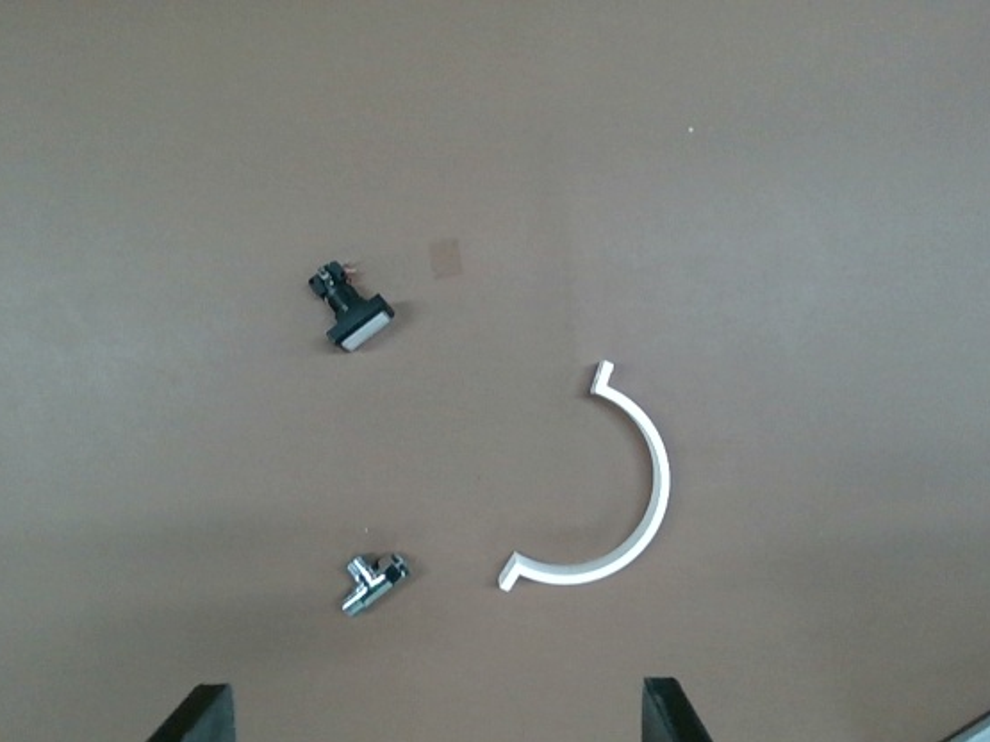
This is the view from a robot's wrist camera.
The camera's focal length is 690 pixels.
Operator: Relative to my gripper, is the metal pipe fitting at (371, 582) on the left or the right?
A. left B. right
Robot: A
Operator: from the fingertips, is the black-capped metal button at (355, 313) under 22 centimeters away
A. Yes B. No
Robot: B
